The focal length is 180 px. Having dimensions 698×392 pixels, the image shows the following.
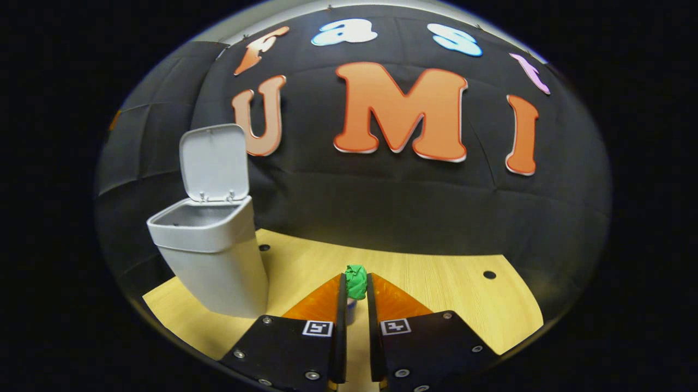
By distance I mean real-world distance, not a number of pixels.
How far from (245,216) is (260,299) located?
0.692 feet

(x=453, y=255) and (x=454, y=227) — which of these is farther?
(x=453, y=255)

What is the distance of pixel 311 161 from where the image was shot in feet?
1.589

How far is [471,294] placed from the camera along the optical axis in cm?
32.6

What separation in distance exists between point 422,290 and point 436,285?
1.97 inches

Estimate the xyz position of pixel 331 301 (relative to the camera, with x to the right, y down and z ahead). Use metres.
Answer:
(-0.011, 0.072, 0.092)

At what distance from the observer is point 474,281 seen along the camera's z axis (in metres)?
0.376

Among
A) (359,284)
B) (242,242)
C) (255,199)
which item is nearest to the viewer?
(359,284)

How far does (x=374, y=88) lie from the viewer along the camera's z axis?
348mm

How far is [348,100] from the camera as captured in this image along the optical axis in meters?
0.380

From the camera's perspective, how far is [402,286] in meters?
0.403

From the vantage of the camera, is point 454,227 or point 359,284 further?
point 454,227

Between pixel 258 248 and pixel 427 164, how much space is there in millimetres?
470

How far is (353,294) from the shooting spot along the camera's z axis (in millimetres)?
119

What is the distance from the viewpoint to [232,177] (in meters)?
0.328

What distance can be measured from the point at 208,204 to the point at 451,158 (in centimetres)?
61.2

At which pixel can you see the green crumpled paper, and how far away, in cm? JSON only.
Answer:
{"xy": [356, 281], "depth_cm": 12.8}

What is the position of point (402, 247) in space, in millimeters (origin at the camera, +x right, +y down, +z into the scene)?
(177, 183, 556)
